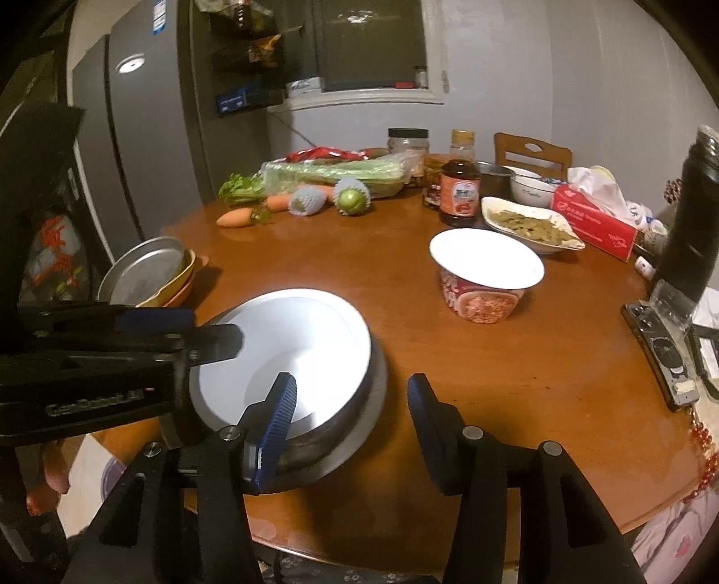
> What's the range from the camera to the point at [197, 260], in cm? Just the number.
29.7
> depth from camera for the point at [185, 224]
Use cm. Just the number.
52.0
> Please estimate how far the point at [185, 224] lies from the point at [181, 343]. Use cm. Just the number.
55.9
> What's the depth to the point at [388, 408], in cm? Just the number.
18.0
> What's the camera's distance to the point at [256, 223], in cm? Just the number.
45.3
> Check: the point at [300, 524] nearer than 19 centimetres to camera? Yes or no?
Yes
